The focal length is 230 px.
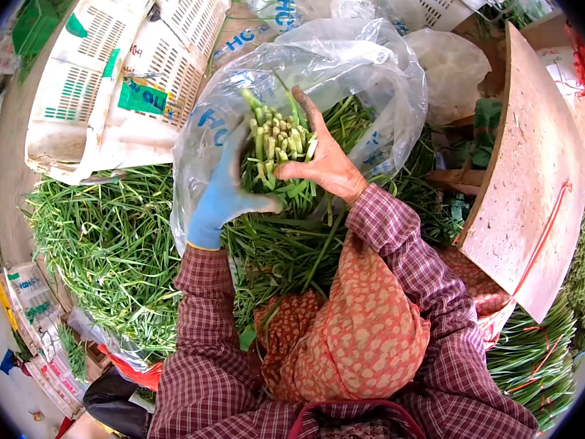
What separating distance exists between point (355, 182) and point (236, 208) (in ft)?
0.501

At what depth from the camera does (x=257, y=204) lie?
0.864 feet

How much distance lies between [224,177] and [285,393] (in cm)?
34.1

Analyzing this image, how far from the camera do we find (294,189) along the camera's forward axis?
281 millimetres

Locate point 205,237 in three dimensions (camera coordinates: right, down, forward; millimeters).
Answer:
(-121, 26, 297)

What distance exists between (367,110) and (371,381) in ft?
1.674

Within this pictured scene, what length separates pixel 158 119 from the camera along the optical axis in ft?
1.316

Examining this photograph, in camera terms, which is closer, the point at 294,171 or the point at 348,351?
the point at 348,351

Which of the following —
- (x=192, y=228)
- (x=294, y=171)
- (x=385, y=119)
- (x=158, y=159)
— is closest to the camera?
(x=294, y=171)

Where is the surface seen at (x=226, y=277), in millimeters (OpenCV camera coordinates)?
(-104, 92, 335)

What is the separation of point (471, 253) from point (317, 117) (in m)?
0.250

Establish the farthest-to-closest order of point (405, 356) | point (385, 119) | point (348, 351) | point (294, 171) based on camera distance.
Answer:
point (385, 119) > point (294, 171) > point (348, 351) > point (405, 356)

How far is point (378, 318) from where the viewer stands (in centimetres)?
18.2

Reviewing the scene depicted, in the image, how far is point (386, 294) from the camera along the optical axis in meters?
0.207

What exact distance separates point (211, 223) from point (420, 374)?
1.165 feet

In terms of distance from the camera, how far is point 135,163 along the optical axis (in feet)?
1.293

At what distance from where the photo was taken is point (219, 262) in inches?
12.50

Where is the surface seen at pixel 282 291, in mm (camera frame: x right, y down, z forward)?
(-22, 158, 477)

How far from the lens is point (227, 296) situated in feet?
1.127

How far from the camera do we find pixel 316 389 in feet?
0.722

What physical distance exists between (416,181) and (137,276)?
74.4cm

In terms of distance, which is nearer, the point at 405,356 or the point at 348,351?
the point at 405,356
